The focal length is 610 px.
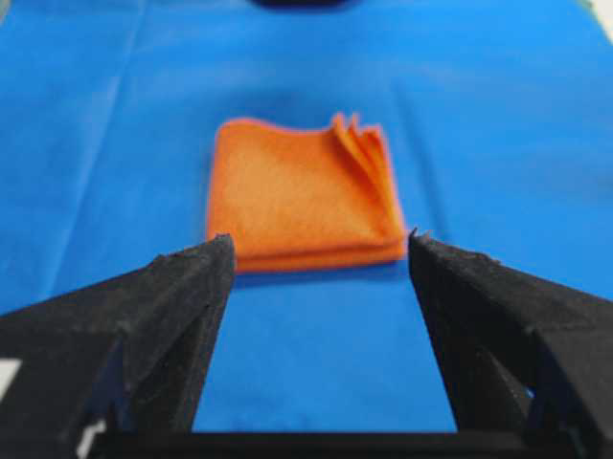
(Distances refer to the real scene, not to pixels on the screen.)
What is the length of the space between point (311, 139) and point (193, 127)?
0.11 meters

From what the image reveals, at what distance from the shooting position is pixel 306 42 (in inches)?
25.52

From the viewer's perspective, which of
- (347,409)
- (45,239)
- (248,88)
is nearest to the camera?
(347,409)

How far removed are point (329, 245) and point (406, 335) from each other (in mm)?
84

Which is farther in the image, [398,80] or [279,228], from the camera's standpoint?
[398,80]

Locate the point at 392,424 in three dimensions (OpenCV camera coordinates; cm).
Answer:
(5.5, 11.3, 34.7)

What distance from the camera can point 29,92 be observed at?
0.60m

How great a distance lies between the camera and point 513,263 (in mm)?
426

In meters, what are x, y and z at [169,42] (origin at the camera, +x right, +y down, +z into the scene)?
(-0.136, -0.198, 0.657)

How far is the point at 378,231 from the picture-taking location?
1.423 feet

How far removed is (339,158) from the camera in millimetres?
492

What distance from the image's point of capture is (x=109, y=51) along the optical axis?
2.130 ft

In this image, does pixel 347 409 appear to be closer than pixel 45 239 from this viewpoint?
Yes

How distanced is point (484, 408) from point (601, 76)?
567 mm

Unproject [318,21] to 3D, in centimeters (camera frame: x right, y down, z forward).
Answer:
(2.5, -22.8, 67.8)

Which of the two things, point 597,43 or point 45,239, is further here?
point 597,43

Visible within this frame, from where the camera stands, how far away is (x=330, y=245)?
1.408 ft

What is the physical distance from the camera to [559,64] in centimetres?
60.2

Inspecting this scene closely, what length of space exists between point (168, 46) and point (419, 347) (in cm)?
43.7

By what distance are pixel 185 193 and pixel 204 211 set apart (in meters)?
0.03

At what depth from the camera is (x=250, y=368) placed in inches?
14.78

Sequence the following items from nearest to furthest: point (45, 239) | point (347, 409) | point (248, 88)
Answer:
point (347, 409), point (45, 239), point (248, 88)

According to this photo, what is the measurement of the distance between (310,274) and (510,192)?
177 millimetres
